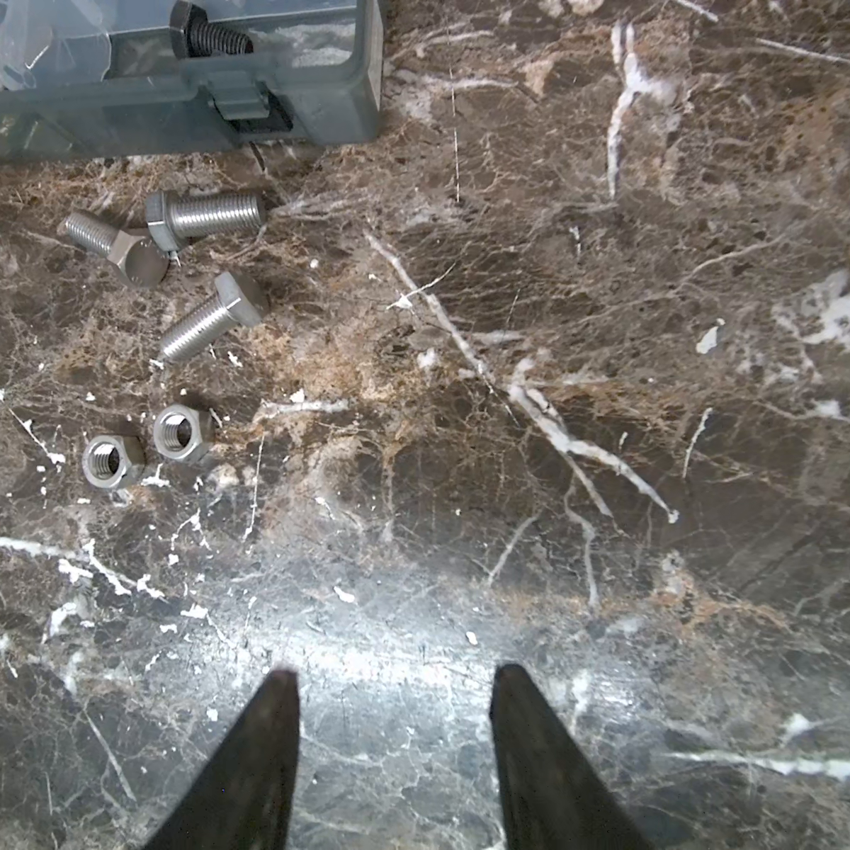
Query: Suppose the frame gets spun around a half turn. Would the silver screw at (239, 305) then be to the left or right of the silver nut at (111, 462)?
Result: left
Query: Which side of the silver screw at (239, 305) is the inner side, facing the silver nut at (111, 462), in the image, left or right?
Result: left
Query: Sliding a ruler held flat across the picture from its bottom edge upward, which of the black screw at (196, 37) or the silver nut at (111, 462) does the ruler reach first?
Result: the silver nut
